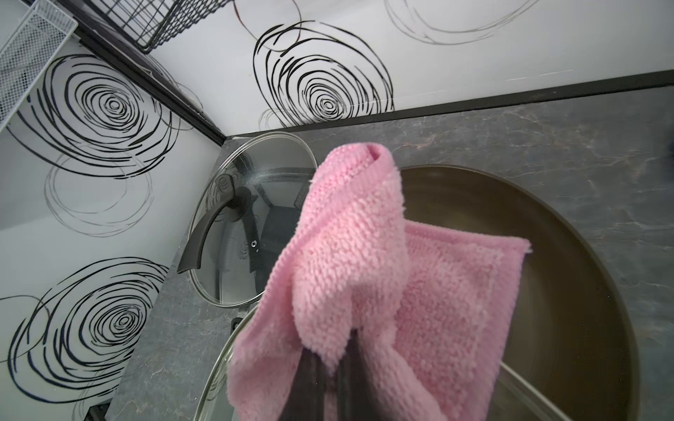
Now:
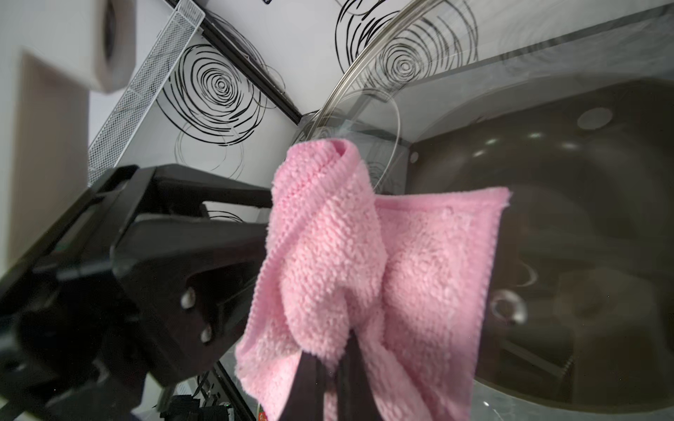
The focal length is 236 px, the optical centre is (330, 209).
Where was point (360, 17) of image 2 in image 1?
[278, 53]
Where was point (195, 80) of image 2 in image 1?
[72, 100]
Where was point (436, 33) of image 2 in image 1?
[355, 80]
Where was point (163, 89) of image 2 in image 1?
[19, 113]
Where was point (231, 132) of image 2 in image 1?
[132, 161]
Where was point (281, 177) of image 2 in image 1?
moved
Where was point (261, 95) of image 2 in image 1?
[172, 115]
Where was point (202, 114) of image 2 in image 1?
[87, 142]
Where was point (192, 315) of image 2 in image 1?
moved
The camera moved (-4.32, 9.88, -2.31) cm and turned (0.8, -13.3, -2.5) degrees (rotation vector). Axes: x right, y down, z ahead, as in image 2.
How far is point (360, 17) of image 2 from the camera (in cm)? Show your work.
Same point in image 1: (278, 53)
Lens distortion: small, but non-square pixels can throw off triangulation
Depth ≈ 49.5 cm
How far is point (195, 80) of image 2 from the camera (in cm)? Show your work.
Same point in image 1: (72, 100)
Lens distortion: small, but non-square pixels can throw off triangulation
Depth ≈ 65.2 cm
